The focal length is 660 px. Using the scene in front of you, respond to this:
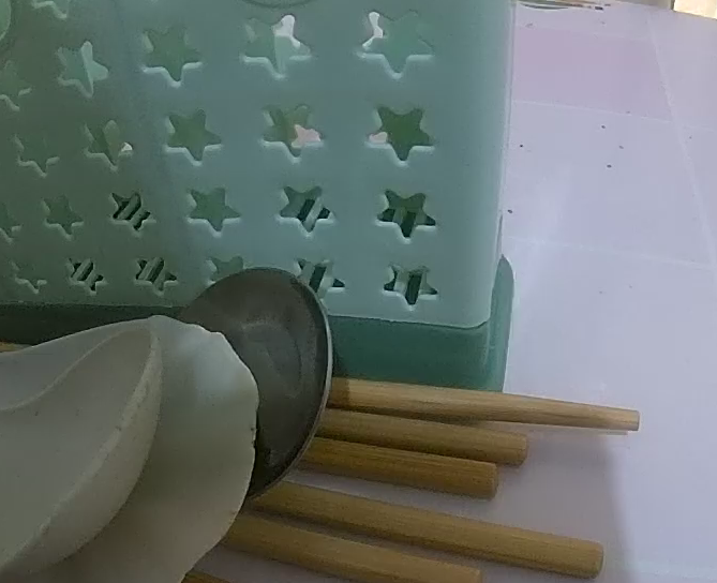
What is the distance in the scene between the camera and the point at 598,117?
238 millimetres

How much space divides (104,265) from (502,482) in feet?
0.293

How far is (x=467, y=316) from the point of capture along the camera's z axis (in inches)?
4.67

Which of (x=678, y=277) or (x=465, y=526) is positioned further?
(x=678, y=277)

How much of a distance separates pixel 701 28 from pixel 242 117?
350 mm

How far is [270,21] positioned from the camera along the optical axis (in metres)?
0.088

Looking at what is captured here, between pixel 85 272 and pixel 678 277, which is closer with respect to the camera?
pixel 85 272

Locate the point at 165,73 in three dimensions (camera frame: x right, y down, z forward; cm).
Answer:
(-3.0, -3.5, 9.7)

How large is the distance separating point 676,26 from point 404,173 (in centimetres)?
32.8

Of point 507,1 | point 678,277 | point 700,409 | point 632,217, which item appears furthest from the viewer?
point 632,217

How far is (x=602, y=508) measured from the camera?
0.366ft

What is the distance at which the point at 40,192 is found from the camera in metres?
0.119

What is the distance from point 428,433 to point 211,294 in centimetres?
4.7

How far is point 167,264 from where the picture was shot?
125 millimetres

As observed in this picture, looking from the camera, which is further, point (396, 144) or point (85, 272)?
point (85, 272)

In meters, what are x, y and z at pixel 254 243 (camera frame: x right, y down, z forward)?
(-0.018, -0.009, 0.117)

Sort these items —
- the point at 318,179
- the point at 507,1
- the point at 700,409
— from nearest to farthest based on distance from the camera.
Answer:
the point at 507,1
the point at 318,179
the point at 700,409

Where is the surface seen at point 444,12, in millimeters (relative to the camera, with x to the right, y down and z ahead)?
(10, -37, 82)

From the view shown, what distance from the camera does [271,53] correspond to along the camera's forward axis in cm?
9.2

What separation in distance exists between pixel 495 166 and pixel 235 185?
4.2cm

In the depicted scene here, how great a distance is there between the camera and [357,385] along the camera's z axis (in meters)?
0.128

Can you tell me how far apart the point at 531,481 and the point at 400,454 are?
0.025m

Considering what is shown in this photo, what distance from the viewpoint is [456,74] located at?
0.088 metres
